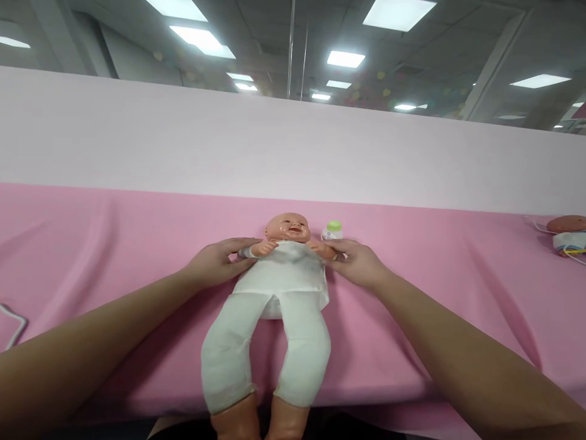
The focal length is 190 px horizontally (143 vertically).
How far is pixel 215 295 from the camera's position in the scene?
0.388 metres

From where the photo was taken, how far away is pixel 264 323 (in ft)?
1.056

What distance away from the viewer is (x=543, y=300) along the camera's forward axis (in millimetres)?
353

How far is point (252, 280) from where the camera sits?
0.347 metres

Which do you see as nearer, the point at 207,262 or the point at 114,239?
the point at 207,262

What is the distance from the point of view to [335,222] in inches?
20.21

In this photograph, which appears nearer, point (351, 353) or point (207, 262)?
point (351, 353)

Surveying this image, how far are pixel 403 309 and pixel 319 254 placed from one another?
170mm

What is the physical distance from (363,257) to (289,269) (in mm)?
138

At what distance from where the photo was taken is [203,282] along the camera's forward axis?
13.60 inches

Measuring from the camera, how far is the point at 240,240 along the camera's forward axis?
0.406m

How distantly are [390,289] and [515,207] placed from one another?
4.438 feet

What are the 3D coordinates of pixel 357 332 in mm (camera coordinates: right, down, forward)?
(105, 240, 304)

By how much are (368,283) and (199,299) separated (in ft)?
1.007

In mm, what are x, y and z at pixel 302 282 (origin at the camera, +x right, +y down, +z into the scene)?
(18, 145, 340)

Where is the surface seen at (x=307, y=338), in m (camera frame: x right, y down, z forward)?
(0.019, 0.199, 0.246)

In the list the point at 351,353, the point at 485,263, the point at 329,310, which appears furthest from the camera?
the point at 485,263

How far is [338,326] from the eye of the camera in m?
0.314

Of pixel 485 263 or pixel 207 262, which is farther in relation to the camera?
pixel 485 263

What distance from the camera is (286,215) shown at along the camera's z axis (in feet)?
1.609

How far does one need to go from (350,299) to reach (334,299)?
0.031 meters

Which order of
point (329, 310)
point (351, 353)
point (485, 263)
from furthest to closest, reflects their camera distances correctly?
point (485, 263), point (329, 310), point (351, 353)

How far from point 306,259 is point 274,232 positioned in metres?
0.117
